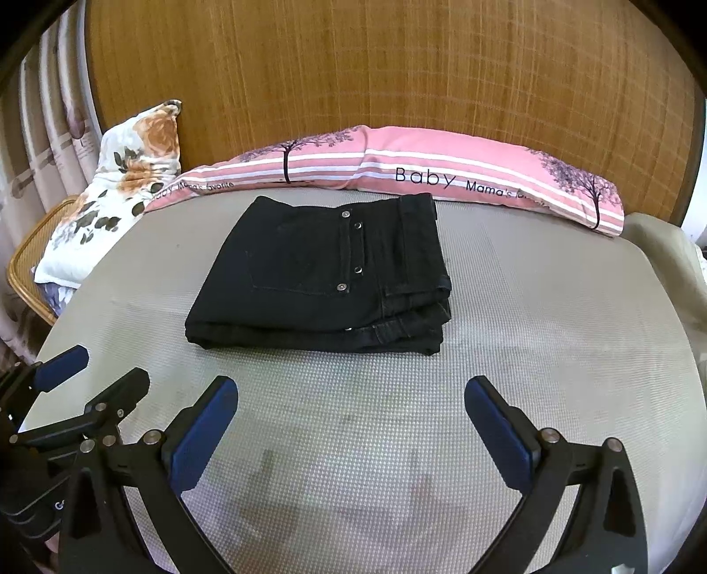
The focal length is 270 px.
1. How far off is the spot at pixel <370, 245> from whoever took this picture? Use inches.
11.2 in
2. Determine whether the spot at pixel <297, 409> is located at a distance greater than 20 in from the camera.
no
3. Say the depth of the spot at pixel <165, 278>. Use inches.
13.1 in
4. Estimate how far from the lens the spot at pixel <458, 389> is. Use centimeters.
21.2 cm
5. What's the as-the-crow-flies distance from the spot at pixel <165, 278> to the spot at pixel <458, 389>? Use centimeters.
39.6 cm
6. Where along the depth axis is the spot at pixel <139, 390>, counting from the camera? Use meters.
0.120 m
